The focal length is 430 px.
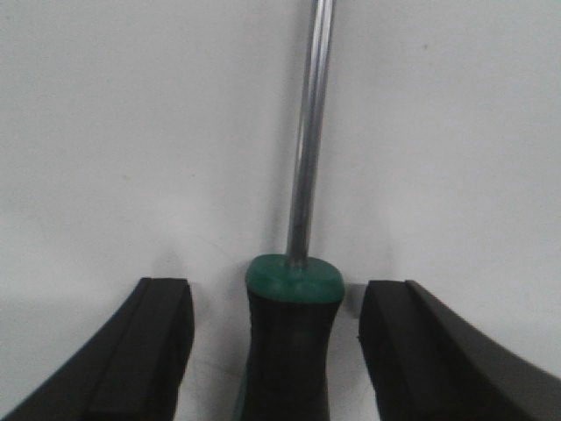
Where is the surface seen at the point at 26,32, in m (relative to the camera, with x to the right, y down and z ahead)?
(-0.064, -0.041, 0.111)

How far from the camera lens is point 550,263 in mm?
137

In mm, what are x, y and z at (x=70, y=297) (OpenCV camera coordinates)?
(-60, 29, 126)

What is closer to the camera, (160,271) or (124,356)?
(124,356)

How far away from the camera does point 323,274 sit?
0.371ft

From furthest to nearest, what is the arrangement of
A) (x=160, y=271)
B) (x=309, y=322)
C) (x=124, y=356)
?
(x=160, y=271)
(x=309, y=322)
(x=124, y=356)

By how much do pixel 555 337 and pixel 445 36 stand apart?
102 mm

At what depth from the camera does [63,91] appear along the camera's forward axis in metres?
0.12

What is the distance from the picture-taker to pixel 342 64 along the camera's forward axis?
4.69 inches

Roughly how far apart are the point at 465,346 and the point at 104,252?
9.5 cm

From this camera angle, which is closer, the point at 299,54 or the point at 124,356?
the point at 124,356

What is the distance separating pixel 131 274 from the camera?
0.414 feet

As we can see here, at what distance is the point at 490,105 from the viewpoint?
12.5 cm

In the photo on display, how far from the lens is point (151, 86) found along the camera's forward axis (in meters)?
0.12

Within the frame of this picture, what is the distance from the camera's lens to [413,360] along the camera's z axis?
86 mm

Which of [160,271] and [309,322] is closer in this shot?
[309,322]

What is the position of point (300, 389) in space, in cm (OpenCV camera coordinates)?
(0.5, 4.7, 10.6)

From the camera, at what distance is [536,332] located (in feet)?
0.46

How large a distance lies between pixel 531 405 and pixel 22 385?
5.27 inches

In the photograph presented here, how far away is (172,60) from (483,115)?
0.09 meters

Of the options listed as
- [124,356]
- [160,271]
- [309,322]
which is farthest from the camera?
[160,271]

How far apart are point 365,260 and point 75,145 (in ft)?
0.29

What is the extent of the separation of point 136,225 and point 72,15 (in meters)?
0.06
